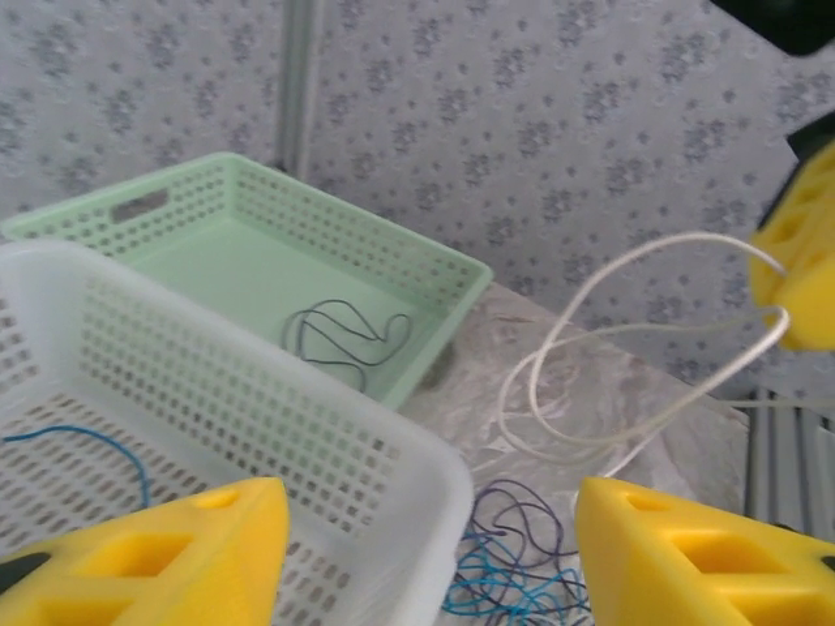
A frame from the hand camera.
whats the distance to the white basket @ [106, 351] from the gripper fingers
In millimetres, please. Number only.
351

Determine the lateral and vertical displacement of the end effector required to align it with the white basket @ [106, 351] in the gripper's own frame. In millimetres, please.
230 left, 108 down

